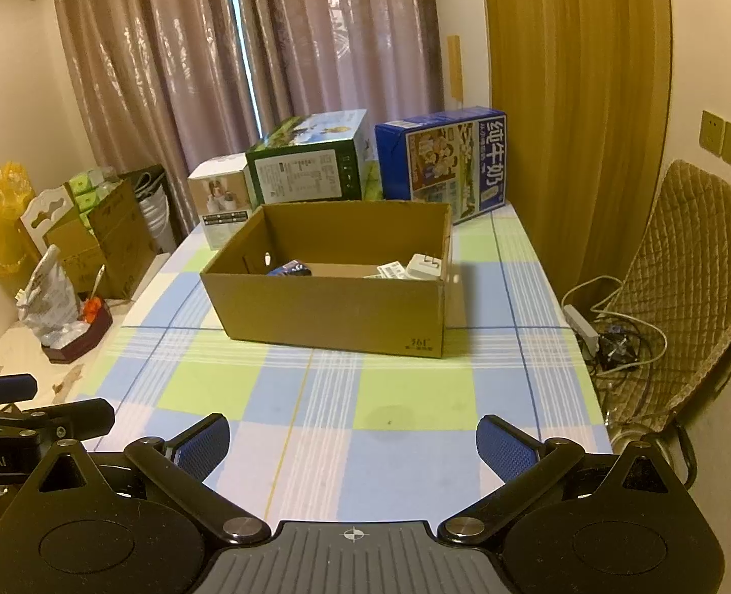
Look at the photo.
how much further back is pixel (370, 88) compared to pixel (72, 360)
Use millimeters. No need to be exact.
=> 479 millimeters
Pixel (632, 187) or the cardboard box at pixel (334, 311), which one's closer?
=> the cardboard box at pixel (334, 311)
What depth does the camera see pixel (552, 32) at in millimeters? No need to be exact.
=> 608 millimeters
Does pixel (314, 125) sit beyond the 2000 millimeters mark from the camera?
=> no
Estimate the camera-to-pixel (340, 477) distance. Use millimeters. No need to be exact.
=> 380 millimeters
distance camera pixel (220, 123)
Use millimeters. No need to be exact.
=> 1588 millimeters
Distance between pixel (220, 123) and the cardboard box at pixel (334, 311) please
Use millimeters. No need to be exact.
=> 1540 millimeters
